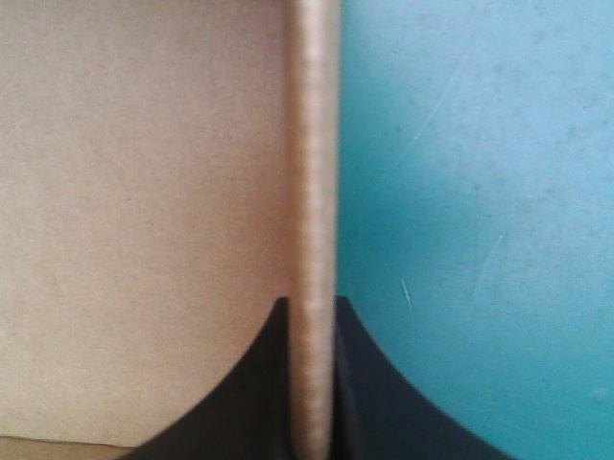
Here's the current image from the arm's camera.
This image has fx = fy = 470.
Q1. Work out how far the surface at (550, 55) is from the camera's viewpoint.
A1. ~0.142 m

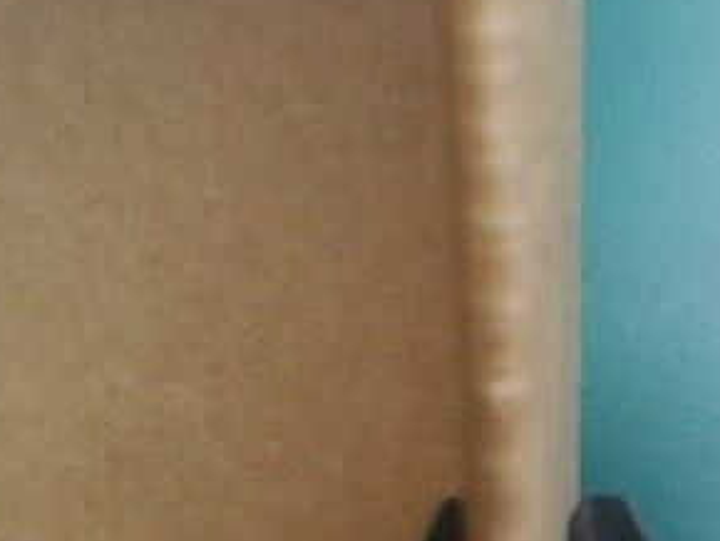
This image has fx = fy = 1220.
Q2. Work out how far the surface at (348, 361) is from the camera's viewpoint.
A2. ~0.185 m

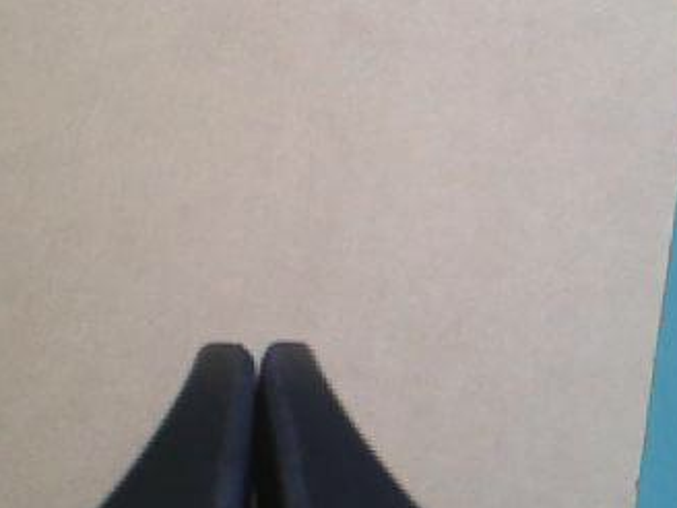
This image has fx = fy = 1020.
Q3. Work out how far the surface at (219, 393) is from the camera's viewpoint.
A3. ~0.105 m

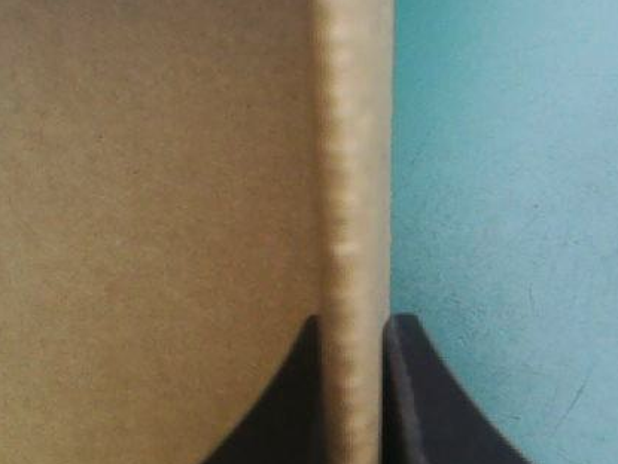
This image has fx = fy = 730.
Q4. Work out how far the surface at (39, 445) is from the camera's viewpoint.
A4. ~0.201 m

